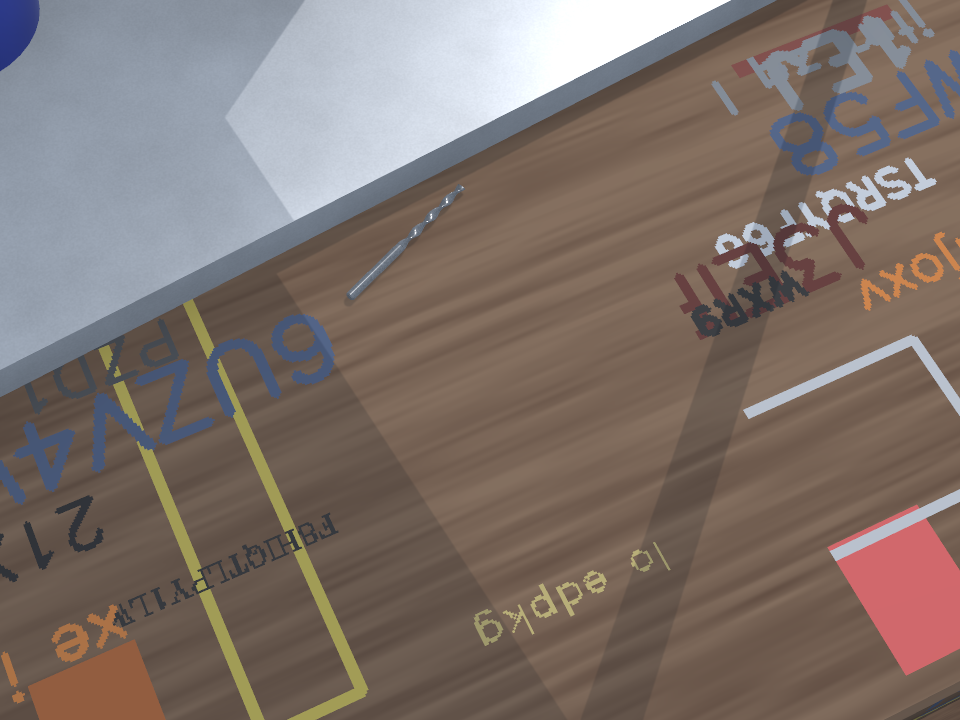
### Estimate depth: the point at <642, 61>. Answer in a sentence.
The camera is separated from the point at <642, 61> by 50cm.

### In this picture, how far from the camera is the point at <328, 207>? Answer in a sentence.
Along the camera's viewing axis, the point at <328, 207> is 46cm out.

### So how far is the point at <642, 61> from the point at <328, 207>? Answer in a sentence.
A string stretched from the point at <642, 61> to the point at <328, 207> would measure 12cm.

### Report the depth value at the point at <798, 341>. Answer in a sentence.
Looking through the camera, the point at <798, 341> is about 45cm away.

### The point at <38, 285> is how far from the camera? Answer in a sentence.
The depth of the point at <38, 285> is 44cm.

